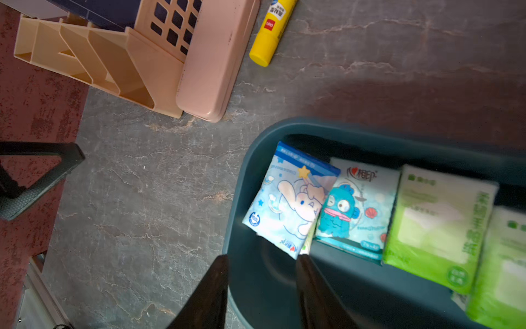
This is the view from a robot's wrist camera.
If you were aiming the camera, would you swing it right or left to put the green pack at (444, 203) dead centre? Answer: Right.
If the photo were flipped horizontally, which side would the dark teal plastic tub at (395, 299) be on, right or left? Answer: Left.
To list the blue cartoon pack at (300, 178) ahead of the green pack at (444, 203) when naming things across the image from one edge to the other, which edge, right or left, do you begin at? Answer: Left.
